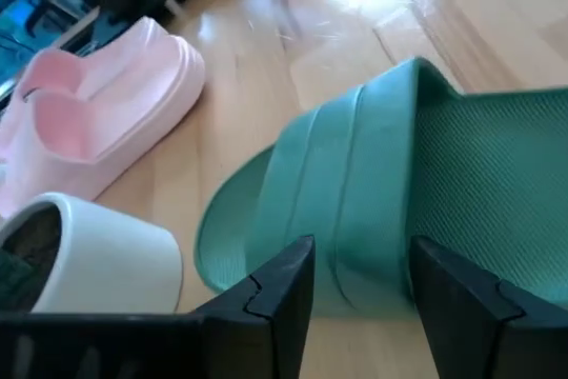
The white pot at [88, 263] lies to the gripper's left.
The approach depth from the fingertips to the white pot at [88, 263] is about 5.7 cm.
